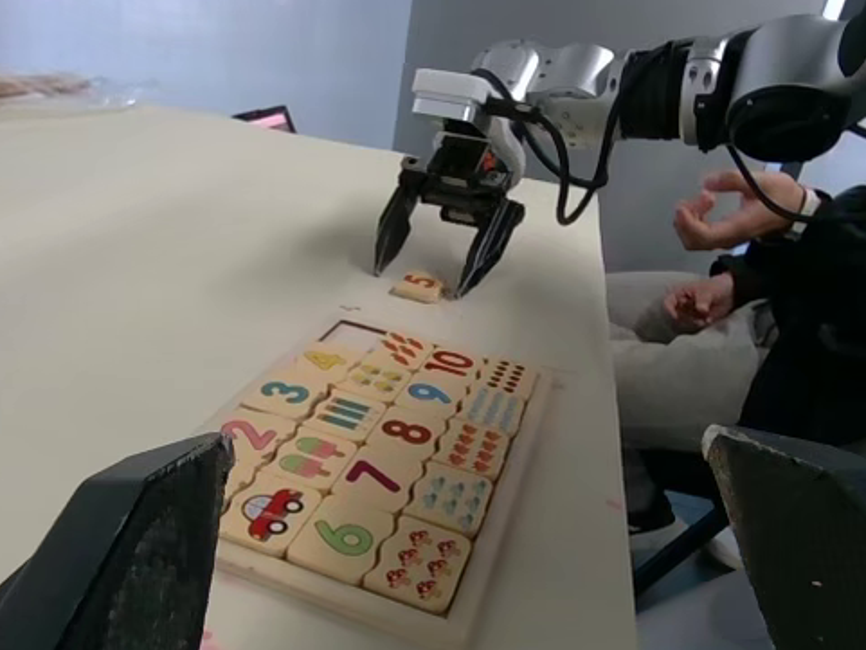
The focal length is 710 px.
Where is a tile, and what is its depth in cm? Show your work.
Pixel: (339, 542)
Endpoints: (308, 526), (377, 551)
Apparent span = sqrt((377 - 308)**2 + (551 - 526)**2) = 73 px
Real span ~ 2.6 cm
Depth = focal length * real span / apparent span = 710 * 2.6 / 73 = 25.3 cm
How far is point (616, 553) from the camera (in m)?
0.27
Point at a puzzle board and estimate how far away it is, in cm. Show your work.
Pixel: (382, 442)
Endpoints: (212, 419), (509, 514)
Apparent span = sqrt((509 - 212)**2 + (514 - 419)**2) = 312 px
Real span ~ 12.7 cm
Depth = focal length * real span / apparent span = 710 * 12.7 / 312 = 28.9 cm
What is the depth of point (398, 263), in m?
0.50
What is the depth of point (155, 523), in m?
0.08
